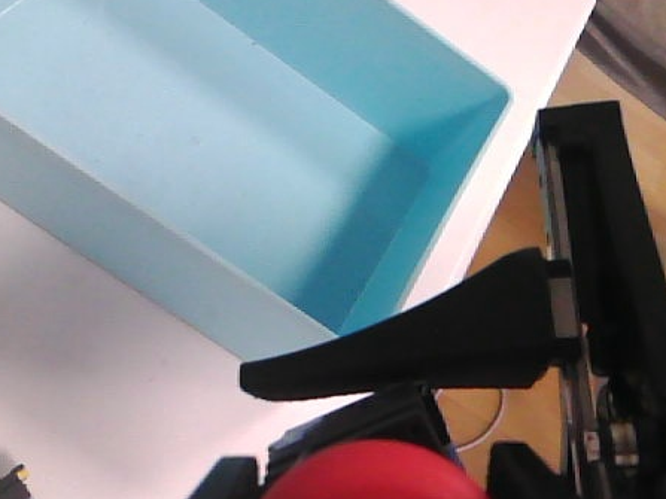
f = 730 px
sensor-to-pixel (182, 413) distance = 41.2cm.
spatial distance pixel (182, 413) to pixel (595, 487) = 30.3cm.
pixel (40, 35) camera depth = 46.7cm.
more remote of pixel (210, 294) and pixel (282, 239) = Pixel (282, 239).
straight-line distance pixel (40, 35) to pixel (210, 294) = 20.8cm.
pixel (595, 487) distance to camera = 14.5cm.
